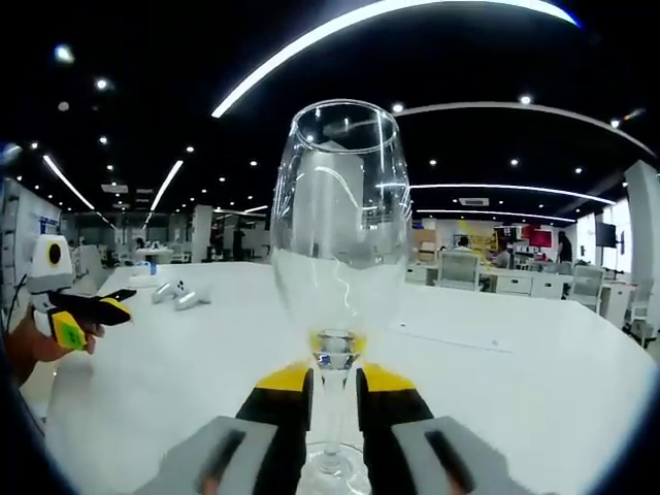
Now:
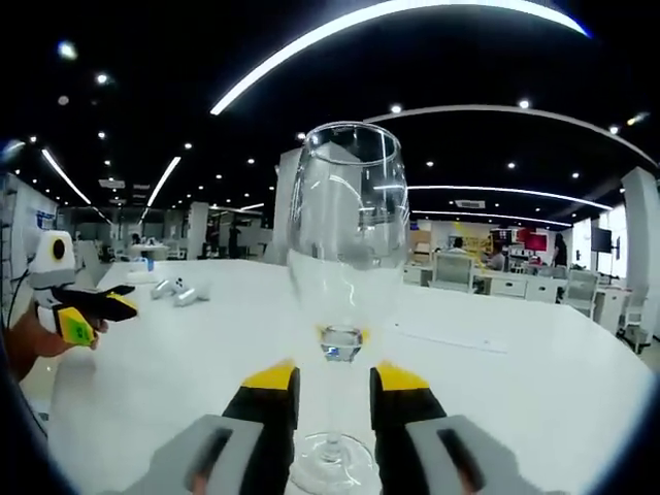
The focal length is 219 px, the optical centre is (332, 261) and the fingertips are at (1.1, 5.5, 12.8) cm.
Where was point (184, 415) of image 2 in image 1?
[187, 419]
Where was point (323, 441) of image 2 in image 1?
[320, 452]
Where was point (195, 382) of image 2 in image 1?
[195, 386]
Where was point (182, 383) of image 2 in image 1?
[181, 387]
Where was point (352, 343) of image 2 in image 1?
[346, 350]
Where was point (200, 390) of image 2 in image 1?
[203, 394]
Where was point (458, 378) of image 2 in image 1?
[463, 381]
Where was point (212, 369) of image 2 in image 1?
[213, 373]
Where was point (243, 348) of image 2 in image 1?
[244, 351]
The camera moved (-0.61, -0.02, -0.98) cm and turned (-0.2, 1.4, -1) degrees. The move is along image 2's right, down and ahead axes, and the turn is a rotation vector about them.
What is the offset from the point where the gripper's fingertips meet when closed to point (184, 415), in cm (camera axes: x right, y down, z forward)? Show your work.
In image 1: (187, 419)
Lens distortion: too large to triangulate
Depth: about 14.1 cm
Right of the camera: about -14.9 cm
Down from the camera: about 15.5 cm
From the fingertips = (right, down, depth) - fingertips = (-14.9, 15.5, 14.1) - (1.1, 5.5, 12.8) = (-16.0, 10.0, 1.3) cm
Between the fingers? no
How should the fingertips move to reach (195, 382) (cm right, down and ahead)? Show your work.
In image 1: (195, 386)
Lens distortion: too large to triangulate
Depth: about 20.1 cm
Right of the camera: about -16.8 cm
Down from the camera: about 14.8 cm
From the fingertips = (right, down, depth) - fingertips = (-16.8, 14.8, 20.1) - (1.1, 5.5, 12.8) = (-17.9, 9.3, 7.3) cm
Between the fingers? no
